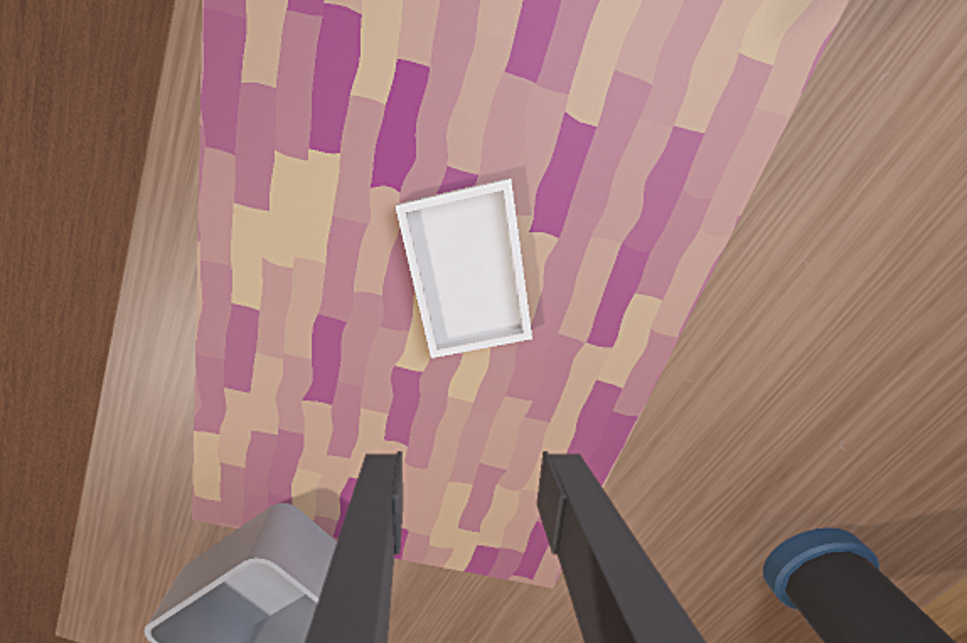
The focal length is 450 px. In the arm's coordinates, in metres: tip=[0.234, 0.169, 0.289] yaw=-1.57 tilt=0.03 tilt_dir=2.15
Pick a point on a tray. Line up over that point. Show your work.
Tray: at (467, 268)
Going straight down, the gripper lands at: (449, 262)
Error right in the image ≈ 0.013 m
Error up in the image ≈ -0.005 m
Image right, in the arm's axes = (cos(yaw), sin(yaw)) = (cos(-1.57), sin(-1.57)) = (0.001, -1.000)
Image up, in the arm's axes = (-sin(yaw), cos(yaw)) = (1.000, 0.001)
Move = error right × image right + error up × image up = 0.013 × (0.001, -1.000) + (-0.005) × (1.000, 0.001) = (-0.005, -0.013) m
New position = tip + move = (0.234, 0.169) + (-0.005, -0.013) = (0.229, 0.156) m
Length of the move = √((-0.005)² + (-0.013)²) = 0.014 m
Already lined up (within 0.02 m)? 0.014 < 0.02, so yes
